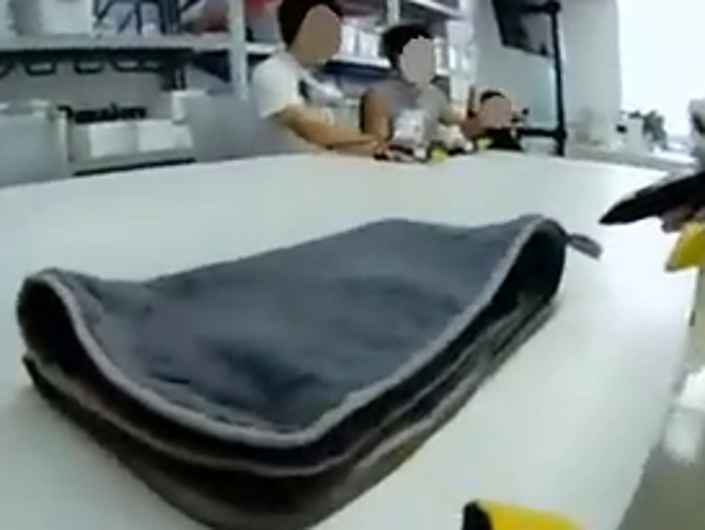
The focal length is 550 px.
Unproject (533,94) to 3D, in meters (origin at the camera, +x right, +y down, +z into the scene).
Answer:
(2.051, -1.762, 5.458)

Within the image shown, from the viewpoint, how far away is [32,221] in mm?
651

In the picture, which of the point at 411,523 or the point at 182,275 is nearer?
the point at 411,523

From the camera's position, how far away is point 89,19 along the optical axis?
6.390 ft

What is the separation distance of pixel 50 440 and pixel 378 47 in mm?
3940

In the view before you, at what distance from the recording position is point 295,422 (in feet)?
0.586

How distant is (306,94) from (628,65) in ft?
16.249

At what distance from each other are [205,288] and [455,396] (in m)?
0.148

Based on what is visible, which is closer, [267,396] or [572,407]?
[267,396]

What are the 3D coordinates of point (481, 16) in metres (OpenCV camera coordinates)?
(1.629, -2.717, 5.616)

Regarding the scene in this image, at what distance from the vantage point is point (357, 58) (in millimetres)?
3571

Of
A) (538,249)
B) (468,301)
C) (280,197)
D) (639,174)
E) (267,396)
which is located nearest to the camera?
(267,396)

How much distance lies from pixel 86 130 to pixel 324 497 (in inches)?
96.12

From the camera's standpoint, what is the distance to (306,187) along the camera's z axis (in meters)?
0.944

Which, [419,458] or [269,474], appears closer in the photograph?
[269,474]

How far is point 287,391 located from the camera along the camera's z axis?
19.8 centimetres

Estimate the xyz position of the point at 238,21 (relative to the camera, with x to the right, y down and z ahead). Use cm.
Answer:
(-53.4, -127.3, 260.3)

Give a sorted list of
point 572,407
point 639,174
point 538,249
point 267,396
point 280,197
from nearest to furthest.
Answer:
point 267,396 → point 572,407 → point 538,249 → point 280,197 → point 639,174

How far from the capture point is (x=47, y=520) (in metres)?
0.152

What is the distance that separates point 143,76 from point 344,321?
122.87 inches

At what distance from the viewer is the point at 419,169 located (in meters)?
1.252

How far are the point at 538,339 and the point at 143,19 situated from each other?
320.3 cm

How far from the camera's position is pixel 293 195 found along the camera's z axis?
2.782 ft
